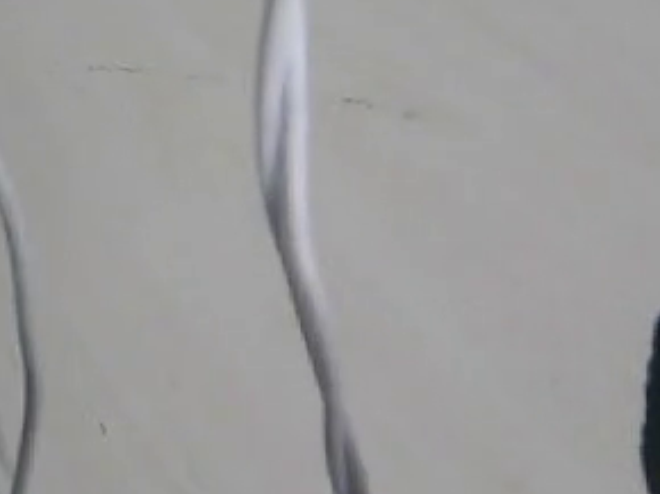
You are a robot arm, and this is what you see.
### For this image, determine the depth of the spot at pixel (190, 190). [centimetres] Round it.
I'd say 48 centimetres.

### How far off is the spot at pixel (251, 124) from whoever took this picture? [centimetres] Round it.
Approximately 49 centimetres.

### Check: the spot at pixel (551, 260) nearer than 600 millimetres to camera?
Yes.

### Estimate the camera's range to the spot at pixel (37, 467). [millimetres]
The spot at pixel (37, 467) sits about 415 millimetres away.

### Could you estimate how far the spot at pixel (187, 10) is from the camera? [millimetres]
Maybe 543 millimetres.

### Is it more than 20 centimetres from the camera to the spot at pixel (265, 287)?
Yes.

